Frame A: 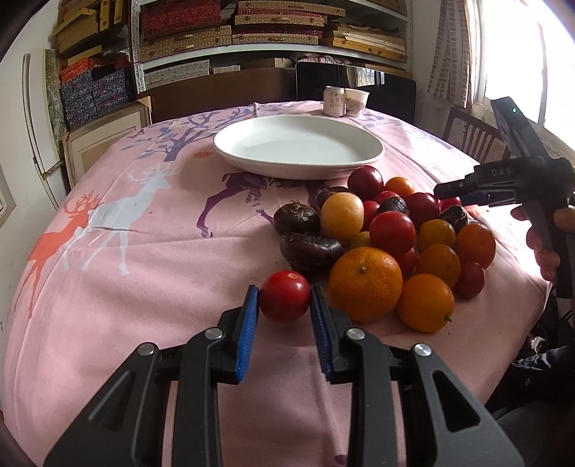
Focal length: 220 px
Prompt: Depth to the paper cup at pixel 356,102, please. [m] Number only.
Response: 0.548

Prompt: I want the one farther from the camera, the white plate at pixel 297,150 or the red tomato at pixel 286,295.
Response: white plate

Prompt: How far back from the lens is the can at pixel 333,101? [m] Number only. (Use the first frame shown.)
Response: 0.550

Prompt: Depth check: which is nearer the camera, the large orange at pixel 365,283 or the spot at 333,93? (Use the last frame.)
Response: large orange at pixel 365,283

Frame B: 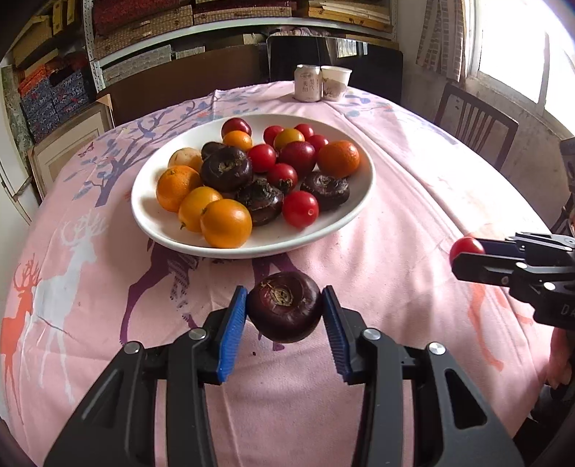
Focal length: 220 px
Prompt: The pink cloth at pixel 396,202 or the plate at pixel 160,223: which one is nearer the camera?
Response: plate

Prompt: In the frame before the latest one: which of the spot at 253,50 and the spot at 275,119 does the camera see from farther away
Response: spot at 253,50

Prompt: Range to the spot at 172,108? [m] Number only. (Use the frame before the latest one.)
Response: 1.013

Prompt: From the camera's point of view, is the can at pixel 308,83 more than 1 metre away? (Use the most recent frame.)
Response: Nope.

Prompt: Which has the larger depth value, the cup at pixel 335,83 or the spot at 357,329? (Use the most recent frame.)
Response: cup at pixel 335,83

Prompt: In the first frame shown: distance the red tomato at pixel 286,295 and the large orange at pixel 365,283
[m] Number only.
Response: 0.043

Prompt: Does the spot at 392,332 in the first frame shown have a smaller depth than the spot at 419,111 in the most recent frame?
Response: Yep.

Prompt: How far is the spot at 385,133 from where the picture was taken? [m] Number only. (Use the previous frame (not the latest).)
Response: 0.462

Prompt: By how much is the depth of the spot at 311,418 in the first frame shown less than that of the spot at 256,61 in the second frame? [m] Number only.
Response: 0.842

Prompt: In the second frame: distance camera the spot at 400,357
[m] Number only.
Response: 0.062

